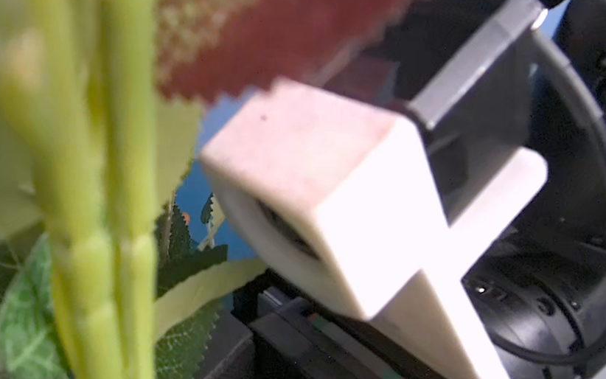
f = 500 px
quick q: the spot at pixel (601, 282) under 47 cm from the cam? Yep
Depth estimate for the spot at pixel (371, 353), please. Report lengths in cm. I'd estimate 14.4 cm.
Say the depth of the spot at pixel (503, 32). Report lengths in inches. 3.7 in or so.
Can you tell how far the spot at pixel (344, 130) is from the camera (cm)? About 8.2 cm from the camera.
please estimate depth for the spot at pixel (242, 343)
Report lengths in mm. The spot at pixel (242, 343) sits about 144 mm away.
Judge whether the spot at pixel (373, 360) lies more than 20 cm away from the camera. Nope
